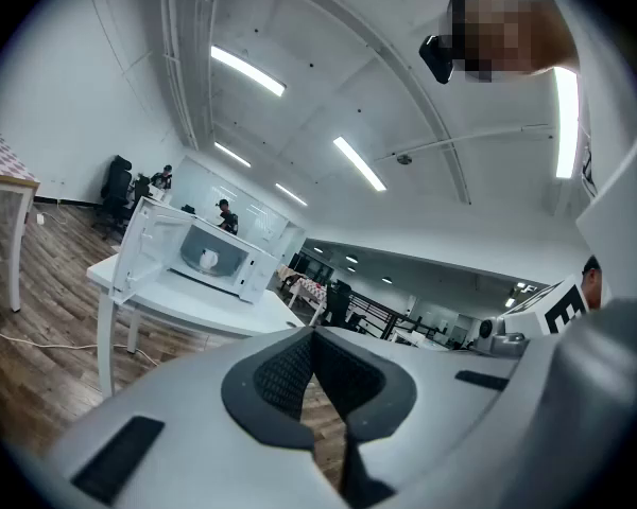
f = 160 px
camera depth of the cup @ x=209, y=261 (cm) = 66
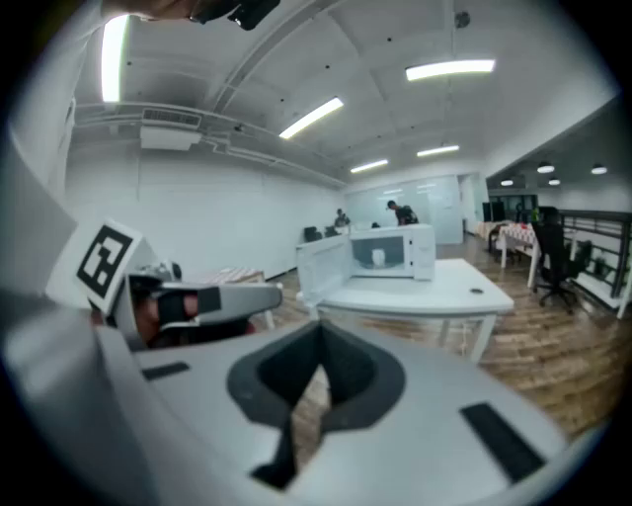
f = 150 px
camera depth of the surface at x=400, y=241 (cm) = 81
